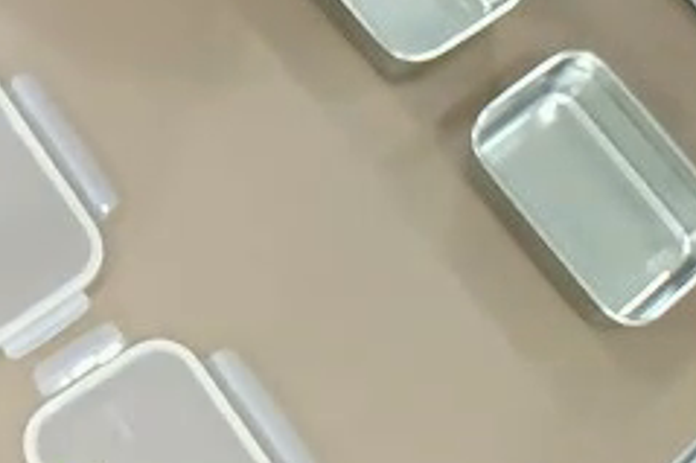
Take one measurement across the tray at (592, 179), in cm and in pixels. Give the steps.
True span ≈ 19.2 cm
Edges: (512, 88), (685, 293)
Apparent span = sqrt((685 - 512)^2 + (293 - 88)^2) = 268 px
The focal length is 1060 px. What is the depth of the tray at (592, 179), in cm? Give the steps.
Distance from the camera = focal length * true span / apparent span = 1060 * 19.2 / 268 = 75.9 cm
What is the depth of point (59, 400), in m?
0.66
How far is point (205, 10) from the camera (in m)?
0.76
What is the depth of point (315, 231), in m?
0.73
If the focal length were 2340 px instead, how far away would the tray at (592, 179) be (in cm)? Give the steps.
Distance from the camera = focal length * true span / apparent span = 2340 * 19.2 / 268 = 167.6 cm
